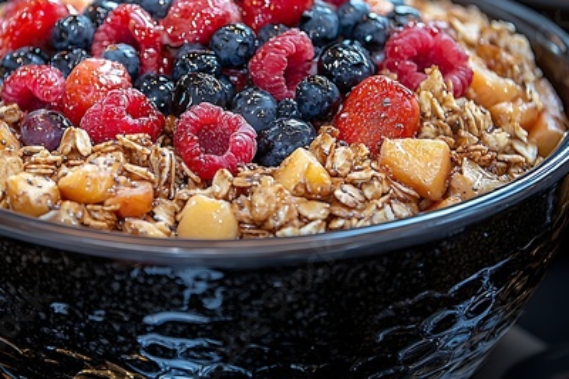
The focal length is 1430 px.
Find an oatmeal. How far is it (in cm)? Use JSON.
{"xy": [222, 102], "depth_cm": 33.8}
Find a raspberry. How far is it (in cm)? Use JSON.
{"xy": [426, 56], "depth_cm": 36.2}
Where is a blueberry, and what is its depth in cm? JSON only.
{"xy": [282, 141], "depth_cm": 32.6}
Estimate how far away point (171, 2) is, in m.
0.369
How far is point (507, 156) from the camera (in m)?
0.333
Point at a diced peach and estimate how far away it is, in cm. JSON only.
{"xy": [418, 165], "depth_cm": 32.1}
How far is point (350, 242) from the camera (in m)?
0.283
